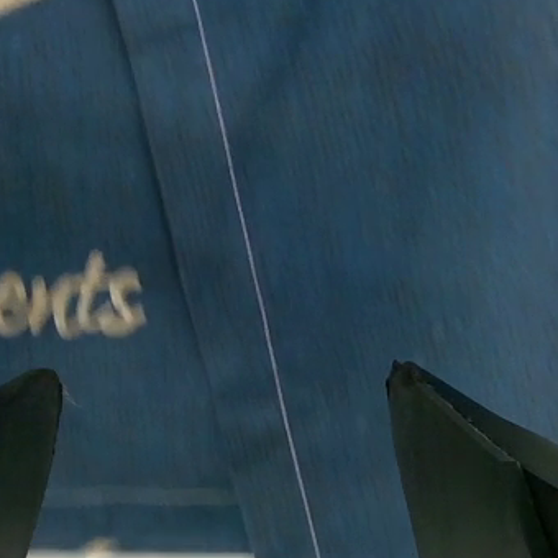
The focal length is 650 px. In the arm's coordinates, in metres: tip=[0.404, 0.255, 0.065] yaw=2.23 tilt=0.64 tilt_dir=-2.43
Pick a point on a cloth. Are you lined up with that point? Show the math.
Cloth: at (212, 158)
Spot straight below the gripper: (232, 336)
Error right in the image ≈ -0.004 m
Error up in the image ≈ 0.049 m
Image right, in the arm's axes = (cos(yaw), sin(yaw)) = (cos(2.23), sin(2.23)) = (-0.612, 0.790)
Image up, in the arm's axes = (-sin(yaw), cos(yaw)) = (-0.790, -0.612)
Move = error right × image right + error up × image up = -0.004 × (-0.612, 0.790) + 0.049 × (-0.790, -0.612) = (-0.036, -0.033) m
Goal = tip + move = (0.404, 0.255) + (-0.036, -0.033) = (0.368, 0.222) m
Length of the move = √((-0.036)² + (-0.033)²) = 0.049 m
Lined up (within 0.02 m)? 0.049 ≥ 0.02, so no
